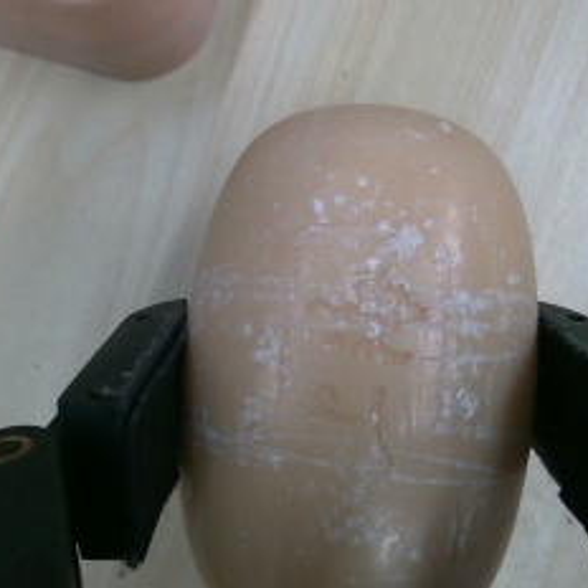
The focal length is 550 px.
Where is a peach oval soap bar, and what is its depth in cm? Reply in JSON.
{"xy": [361, 373], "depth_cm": 7.1}
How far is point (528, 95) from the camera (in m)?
0.14
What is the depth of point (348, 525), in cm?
7.0
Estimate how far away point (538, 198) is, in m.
0.13
